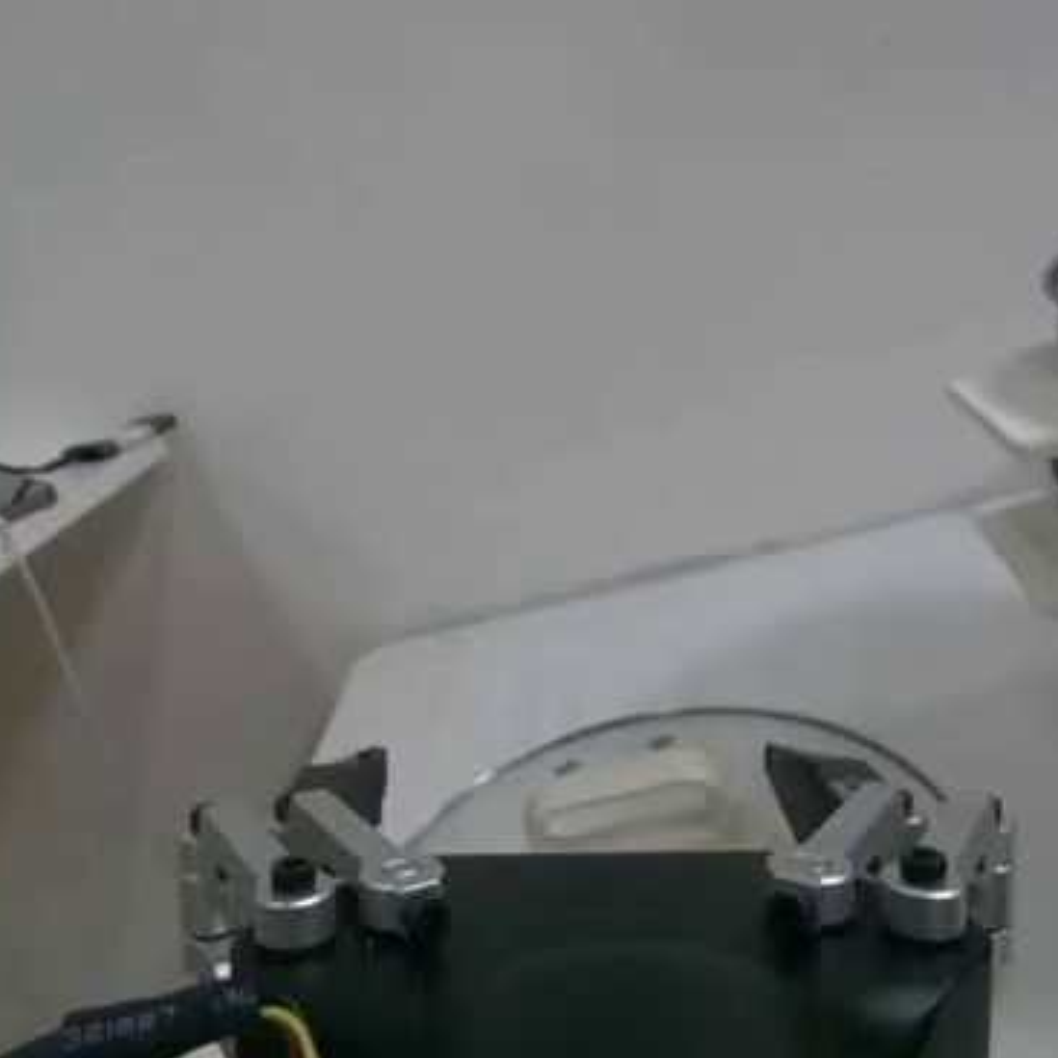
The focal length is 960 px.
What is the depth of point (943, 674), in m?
0.515
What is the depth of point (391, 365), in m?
0.694
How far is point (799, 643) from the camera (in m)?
0.589
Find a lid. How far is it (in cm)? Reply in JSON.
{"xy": [651, 781], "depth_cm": 39.4}
